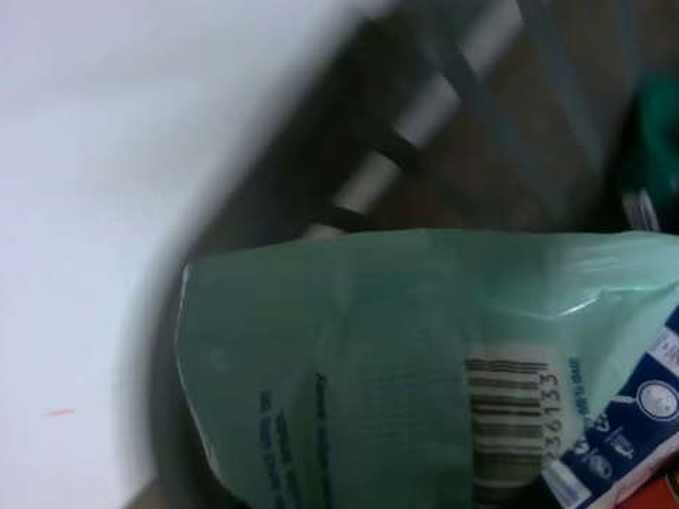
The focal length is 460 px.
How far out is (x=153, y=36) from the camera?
0.255 meters

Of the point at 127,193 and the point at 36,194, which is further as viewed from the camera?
the point at 127,193

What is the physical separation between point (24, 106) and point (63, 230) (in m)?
0.087

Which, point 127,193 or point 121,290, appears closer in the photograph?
point 127,193

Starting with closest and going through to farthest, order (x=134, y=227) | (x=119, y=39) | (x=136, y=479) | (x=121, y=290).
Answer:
1. (x=119, y=39)
2. (x=134, y=227)
3. (x=121, y=290)
4. (x=136, y=479)

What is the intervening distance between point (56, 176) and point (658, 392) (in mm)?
340

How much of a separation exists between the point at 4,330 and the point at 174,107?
198mm

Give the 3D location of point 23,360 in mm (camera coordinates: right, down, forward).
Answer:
(-238, 80, 352)

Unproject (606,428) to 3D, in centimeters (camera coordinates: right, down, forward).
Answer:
(12.9, 8.4, 21.8)

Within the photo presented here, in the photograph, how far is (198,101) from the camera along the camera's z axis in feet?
0.977

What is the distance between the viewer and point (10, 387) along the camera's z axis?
1.188 ft

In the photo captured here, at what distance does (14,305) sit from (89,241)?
6.6 cm

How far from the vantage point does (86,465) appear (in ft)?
1.626

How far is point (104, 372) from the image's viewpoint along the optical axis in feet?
1.367

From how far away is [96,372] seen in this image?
410mm

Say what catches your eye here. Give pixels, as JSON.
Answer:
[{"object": "basket wall", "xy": [447, 96]}, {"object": "pale green packet", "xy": [390, 369]}]

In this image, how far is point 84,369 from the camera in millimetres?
399

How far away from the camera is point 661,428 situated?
0.208 metres
